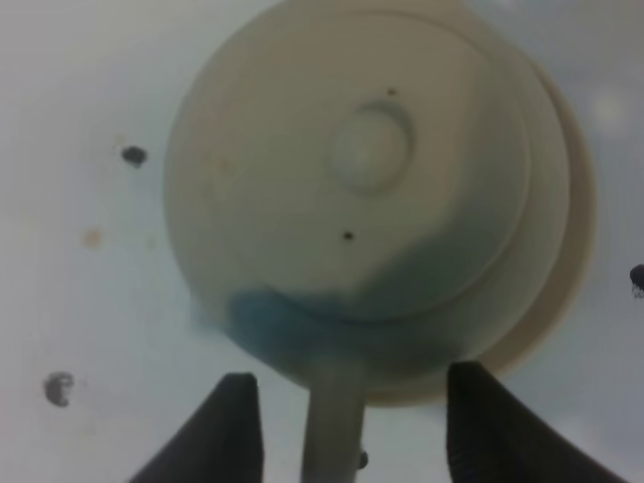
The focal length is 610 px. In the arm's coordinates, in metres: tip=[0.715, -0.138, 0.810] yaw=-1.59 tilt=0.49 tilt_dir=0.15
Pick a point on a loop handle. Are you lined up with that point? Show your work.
Loop handle: pixel (335, 417)
Spot straight below the gripper: (337, 395)
Gap right in the picture ≈ 0.000 m
Gap up in the picture ≈ -0.003 m
Picture right, in the arm's axes = (cos(yaw), sin(yaw)) = (cos(-1.59), sin(-1.59)) = (-0.019, -1.000)
Picture up, in the arm's axes = (-sin(yaw), cos(yaw)) = (1.000, -0.019)
Move = gap right * picture right + gap up * picture up = 0.000 * (-0.019, -1.000) + (-0.003) * (1.000, -0.019) = (-0.003, 0.000) m
Target = tip + move = (0.715, -0.138) + (-0.003, 0.000) = (0.712, -0.138) m
Length of the move = sqrt((-0.003)^2 + 0.000^2) = 0.003 m
Lined up (within 0.02 m)? 0.003 < 0.02, so yes
